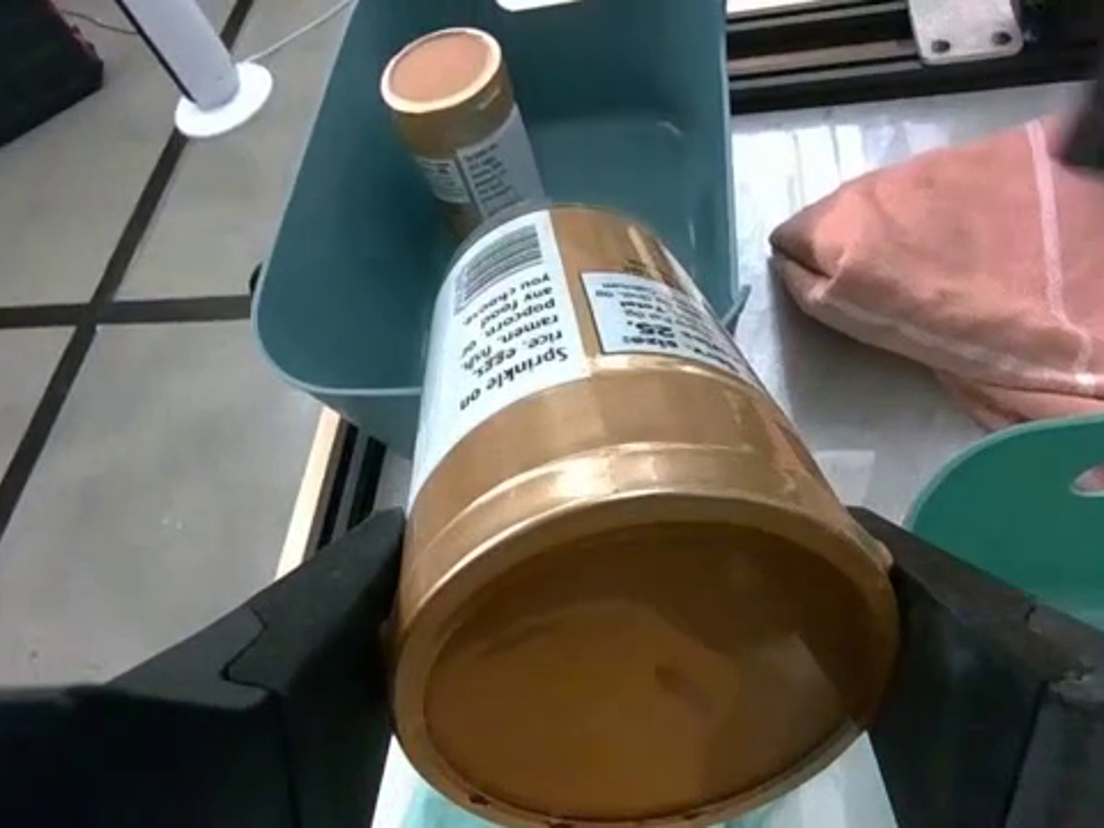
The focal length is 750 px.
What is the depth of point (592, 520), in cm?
6.8
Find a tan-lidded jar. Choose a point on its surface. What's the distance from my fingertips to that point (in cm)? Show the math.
Where the fingertips would meet: pixel (619, 550), depth ≈ 11.0 cm
Tan-lidded jar: pixel (645, 642), depth ≈ 8.4 cm
Ahead = object depth - fingertip depth = 8.4 - 11.0 = -2.6 cm
Right of the fingertips ≈ 0.1 cm
Down from the fingertips ≈ 0.6 cm
Straight-line distance = √(ahead² + right² + down²) = √((-2.6)² + 0.1² + 0.6²) = 2.7 cm
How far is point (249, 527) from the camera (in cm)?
141.2
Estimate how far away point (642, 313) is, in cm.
9.9
